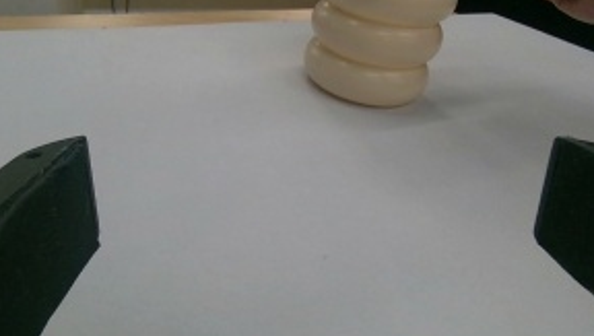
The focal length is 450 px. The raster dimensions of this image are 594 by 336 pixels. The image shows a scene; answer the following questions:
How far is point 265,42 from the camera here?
43.5cm

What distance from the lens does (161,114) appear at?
0.949ft

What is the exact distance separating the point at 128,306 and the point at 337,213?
0.114 meters

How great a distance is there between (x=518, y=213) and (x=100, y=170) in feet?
0.784

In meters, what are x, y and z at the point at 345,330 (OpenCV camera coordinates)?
(0.019, 0.064, 0.181)

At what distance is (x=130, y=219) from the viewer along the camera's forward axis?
0.207m

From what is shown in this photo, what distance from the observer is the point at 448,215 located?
0.841ft

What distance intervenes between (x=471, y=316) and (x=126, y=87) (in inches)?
10.05

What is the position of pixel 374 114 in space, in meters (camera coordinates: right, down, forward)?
(0.058, -0.041, 0.345)

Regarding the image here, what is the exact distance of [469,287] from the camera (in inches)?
8.42

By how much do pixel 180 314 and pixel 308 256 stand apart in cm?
6.4

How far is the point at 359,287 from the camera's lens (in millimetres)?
201

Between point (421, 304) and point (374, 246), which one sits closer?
point (421, 304)

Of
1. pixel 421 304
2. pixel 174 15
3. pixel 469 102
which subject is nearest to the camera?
pixel 421 304

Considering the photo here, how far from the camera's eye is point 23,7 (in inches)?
89.36

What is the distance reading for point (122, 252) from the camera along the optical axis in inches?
7.51

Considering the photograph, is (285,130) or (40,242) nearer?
(40,242)

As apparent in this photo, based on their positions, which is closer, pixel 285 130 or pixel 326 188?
pixel 326 188

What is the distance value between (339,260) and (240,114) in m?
0.138

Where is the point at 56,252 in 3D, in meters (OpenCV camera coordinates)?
(-0.041, 0.014, 0.074)

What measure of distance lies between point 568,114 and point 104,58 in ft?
1.330

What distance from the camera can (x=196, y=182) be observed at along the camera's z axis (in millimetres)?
239

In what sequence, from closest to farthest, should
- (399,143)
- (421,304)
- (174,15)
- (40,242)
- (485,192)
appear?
1. (40,242)
2. (421,304)
3. (485,192)
4. (399,143)
5. (174,15)
